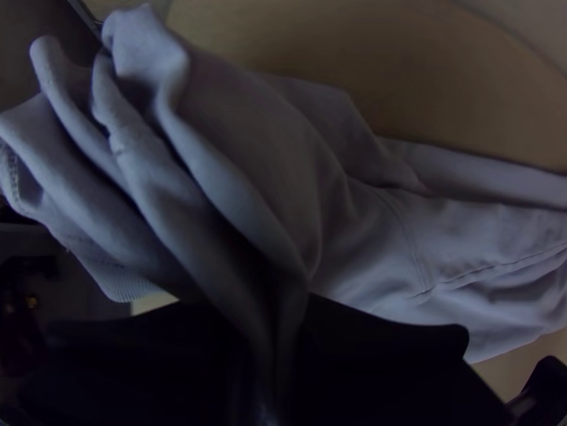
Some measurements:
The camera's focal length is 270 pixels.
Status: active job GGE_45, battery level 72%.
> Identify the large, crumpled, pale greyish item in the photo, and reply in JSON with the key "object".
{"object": "garment"}
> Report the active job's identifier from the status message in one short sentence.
The active job is GGE_45.
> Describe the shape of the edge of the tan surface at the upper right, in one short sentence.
The edge of the tan surface is curved.
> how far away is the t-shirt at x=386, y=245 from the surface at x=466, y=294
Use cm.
9.3 centimeters
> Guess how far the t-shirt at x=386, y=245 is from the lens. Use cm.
17.1 centimeters
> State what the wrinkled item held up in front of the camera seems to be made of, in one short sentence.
It seems to be made of soft fabric.
